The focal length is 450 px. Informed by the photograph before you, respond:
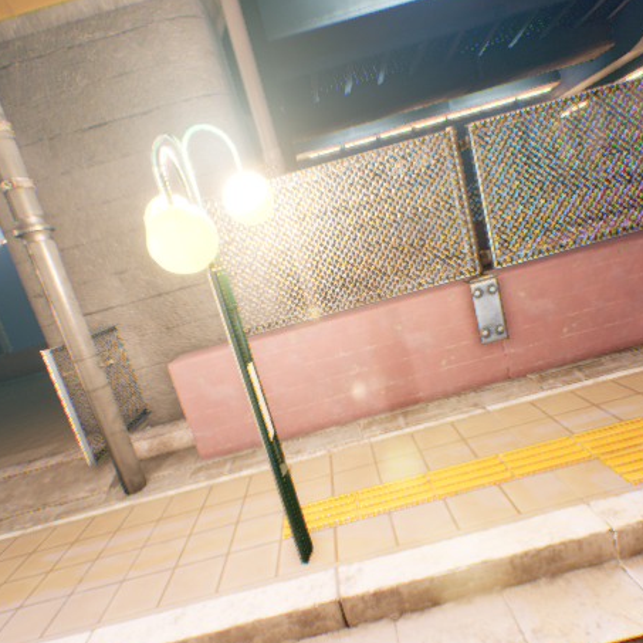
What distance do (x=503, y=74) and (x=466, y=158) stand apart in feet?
71.0

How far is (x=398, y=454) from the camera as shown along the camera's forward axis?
11.2 feet

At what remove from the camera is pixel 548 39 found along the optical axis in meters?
24.4

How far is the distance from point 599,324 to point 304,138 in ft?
81.4

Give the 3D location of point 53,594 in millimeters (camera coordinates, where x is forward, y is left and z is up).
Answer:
(2876, 1722, -1763)

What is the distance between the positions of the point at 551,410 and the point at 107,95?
5515 mm

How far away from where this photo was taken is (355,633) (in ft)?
7.07

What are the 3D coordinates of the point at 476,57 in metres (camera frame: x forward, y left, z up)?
(24.53, -8.20, 13.79)

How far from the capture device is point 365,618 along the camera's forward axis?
7.15ft

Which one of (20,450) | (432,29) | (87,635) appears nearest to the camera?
(87,635)

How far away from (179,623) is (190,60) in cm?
533

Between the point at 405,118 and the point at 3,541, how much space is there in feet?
103

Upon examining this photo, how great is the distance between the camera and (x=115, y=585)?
2.78 m

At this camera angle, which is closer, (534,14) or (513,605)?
(513,605)

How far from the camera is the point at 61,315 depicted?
12.4 ft

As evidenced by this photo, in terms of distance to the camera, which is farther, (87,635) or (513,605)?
(87,635)

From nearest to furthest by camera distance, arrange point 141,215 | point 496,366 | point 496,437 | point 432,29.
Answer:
point 496,437
point 496,366
point 141,215
point 432,29

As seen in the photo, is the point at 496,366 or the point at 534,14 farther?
the point at 534,14

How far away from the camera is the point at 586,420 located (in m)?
3.15

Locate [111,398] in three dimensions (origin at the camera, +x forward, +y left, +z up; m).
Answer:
(3.96, 1.81, -0.68)

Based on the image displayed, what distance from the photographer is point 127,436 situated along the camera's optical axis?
158 inches

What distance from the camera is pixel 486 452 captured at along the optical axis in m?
3.11

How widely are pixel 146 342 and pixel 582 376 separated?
477 cm
